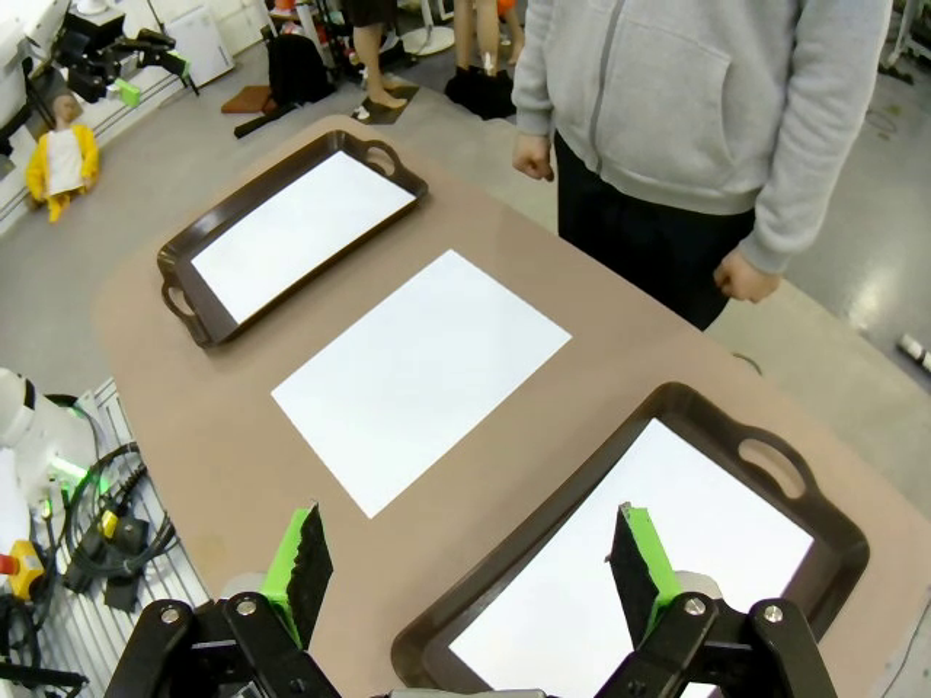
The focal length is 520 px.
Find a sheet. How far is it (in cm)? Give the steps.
Position in the image: (389, 396)
Edges: (320, 456), (511, 292)
Span in pixels = sqrt((511 - 320)**2 + (456 - 292)**2) = 252 px
True span ~ 29.2 cm
Depth = focal length * true span / span in pixels = 520 * 29.2 / 252 = 60.3 cm
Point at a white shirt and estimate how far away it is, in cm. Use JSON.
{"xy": [66, 160], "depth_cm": 271.3}
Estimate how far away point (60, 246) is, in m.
2.577
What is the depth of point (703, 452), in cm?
48.1
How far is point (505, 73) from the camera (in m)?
2.354
